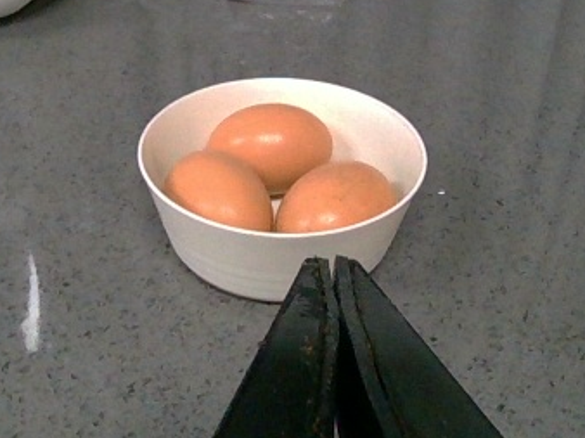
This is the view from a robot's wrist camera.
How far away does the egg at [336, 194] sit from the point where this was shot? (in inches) about 10.2 inches
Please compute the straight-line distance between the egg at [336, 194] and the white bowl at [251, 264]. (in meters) about 0.041 meters
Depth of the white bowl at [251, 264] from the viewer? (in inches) about 9.7 inches
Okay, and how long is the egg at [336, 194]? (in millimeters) about 46 millimeters
